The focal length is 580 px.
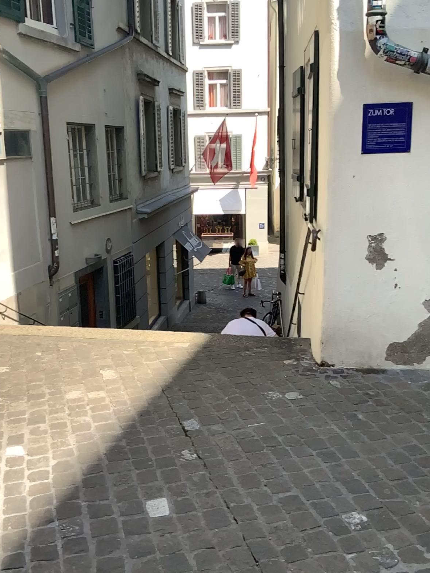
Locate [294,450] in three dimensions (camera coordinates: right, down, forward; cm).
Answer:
(37, 76, 271)

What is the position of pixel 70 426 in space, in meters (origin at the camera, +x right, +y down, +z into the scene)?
(-0.73, 0.70, 2.93)

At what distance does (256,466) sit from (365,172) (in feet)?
6.07

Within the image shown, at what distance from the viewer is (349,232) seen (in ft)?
11.6

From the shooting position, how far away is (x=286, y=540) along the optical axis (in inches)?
82.8

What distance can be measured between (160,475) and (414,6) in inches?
111

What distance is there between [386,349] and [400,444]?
962 mm

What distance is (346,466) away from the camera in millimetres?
2584

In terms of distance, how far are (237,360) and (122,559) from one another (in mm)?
2056

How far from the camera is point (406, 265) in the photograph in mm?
3548

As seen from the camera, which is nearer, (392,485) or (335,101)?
(392,485)

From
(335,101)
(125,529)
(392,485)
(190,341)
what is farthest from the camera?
(190,341)

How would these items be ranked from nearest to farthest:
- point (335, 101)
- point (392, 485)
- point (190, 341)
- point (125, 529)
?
point (125, 529)
point (392, 485)
point (335, 101)
point (190, 341)

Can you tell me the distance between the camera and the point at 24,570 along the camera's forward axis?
1948 millimetres

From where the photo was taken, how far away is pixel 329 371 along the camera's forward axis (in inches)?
146

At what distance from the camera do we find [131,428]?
2.90m

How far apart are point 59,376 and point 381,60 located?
2690 mm

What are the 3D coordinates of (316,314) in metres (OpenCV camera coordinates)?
(0.64, 0.18, 3.71)

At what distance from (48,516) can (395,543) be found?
4.22 feet

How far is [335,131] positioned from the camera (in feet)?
11.1

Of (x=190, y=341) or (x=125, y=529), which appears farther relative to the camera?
(x=190, y=341)

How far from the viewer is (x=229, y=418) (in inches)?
120
